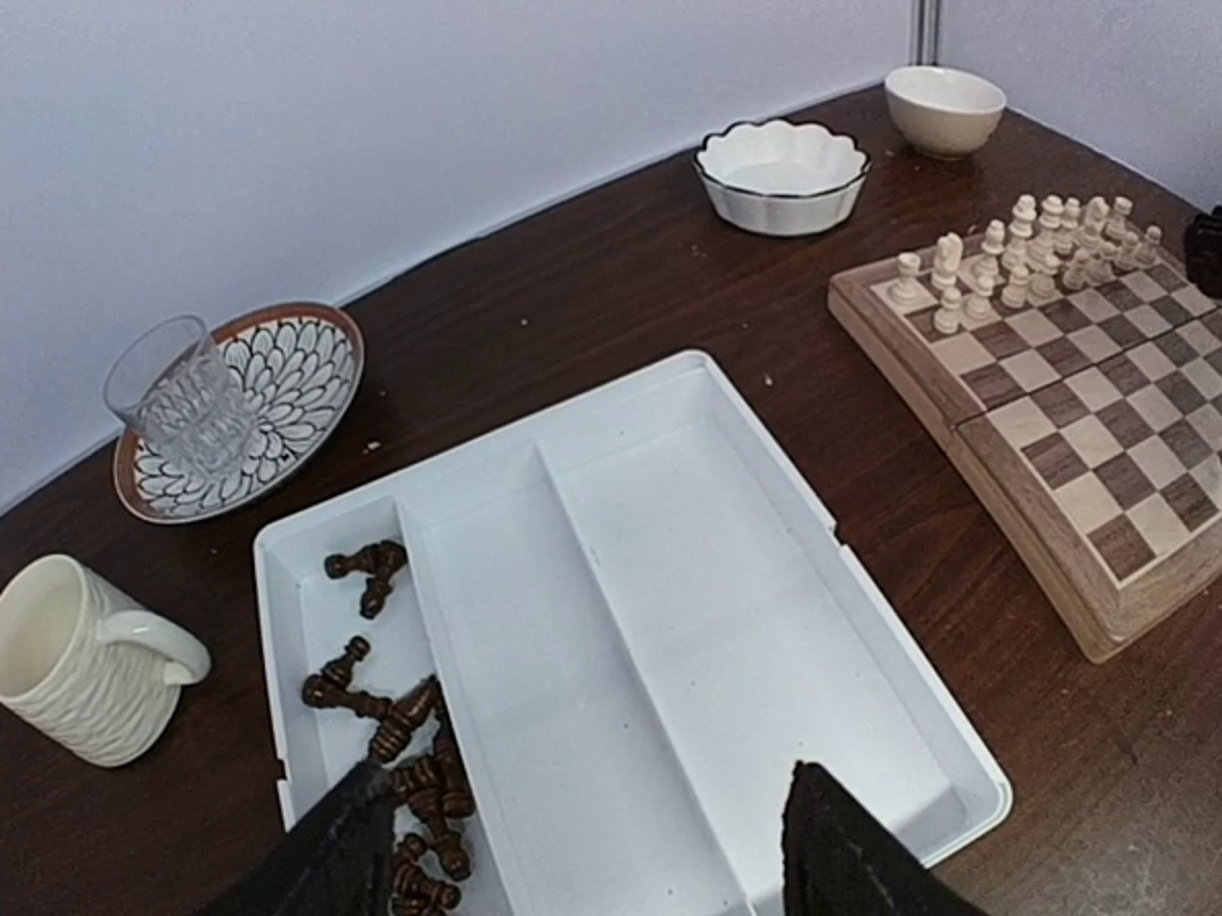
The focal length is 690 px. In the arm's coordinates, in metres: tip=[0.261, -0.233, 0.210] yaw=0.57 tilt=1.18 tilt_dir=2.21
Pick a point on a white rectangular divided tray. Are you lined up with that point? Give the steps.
White rectangular divided tray: at (635, 602)
Where the gripper would land, going straight down: (667, 902)
Offset right in the picture ≈ -0.010 m
Offset up in the picture ≈ 0.142 m
Picture right, in the arm's axes = (cos(yaw), sin(yaw)) = (cos(0.57), sin(0.57)) = (0.842, 0.540)
Picture up, in the arm's axes = (-sin(yaw), cos(yaw)) = (-0.540, 0.842)
Move = offset right × picture right + offset up × picture up = -0.010 × (0.842, 0.540) + 0.142 × (-0.540, 0.842) = (-0.085, 0.114) m
Goal = tip + move = (0.261, -0.233) + (-0.085, 0.114) = (0.176, -0.119) m
Distance to move = √((-0.085)² + 0.114²) = 0.142 m
Lined up (within 0.02 m)? 0.142 ≥ 0.02, so no
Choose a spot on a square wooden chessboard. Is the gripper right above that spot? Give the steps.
Square wooden chessboard: at (1073, 403)
Where the gripper would land, going straight down: (667, 902)
Offset right in the picture ≈ 0.249 m
Offset up in the picture ≈ 0.216 m
Picture right, in the arm's axes = (cos(yaw), sin(yaw)) = (cos(0.57), sin(0.57)) = (0.842, 0.540)
Picture up, in the arm's axes = (-sin(yaw), cos(yaw)) = (-0.540, 0.842)
Move = offset right × picture right + offset up × picture up = 0.249 × (0.842, 0.540) + 0.216 × (-0.540, 0.842) = (0.093, 0.316) m
Goal = tip + move = (0.261, -0.233) + (0.093, 0.316) = (0.354, 0.083) m
Distance to move = √(0.093² + 0.316²) = 0.329 m
Lined up (within 0.02 m)? 0.329 ≥ 0.02, so no
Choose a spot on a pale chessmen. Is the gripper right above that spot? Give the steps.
Pale chessmen: at (949, 304)
Where the gripper would land, going straight down: (667, 902)
Offset right in the picture ≈ 0.190 m
Offset up in the picture ≈ 0.286 m
Picture right, in the arm's axes = (cos(yaw), sin(yaw)) = (cos(0.57), sin(0.57)) = (0.842, 0.540)
Picture up, in the arm's axes = (-sin(yaw), cos(yaw)) = (-0.540, 0.842)
Move = offset right × picture right + offset up × picture up = 0.190 × (0.842, 0.540) + 0.286 × (-0.540, 0.842) = (0.006, 0.343) m
Goal = tip + move = (0.261, -0.233) + (0.006, 0.343) = (0.267, 0.110) m
Distance to move = √(0.006² + 0.343²) = 0.343 m
Lined up (within 0.02 m)? 0.343 ≥ 0.02, so no
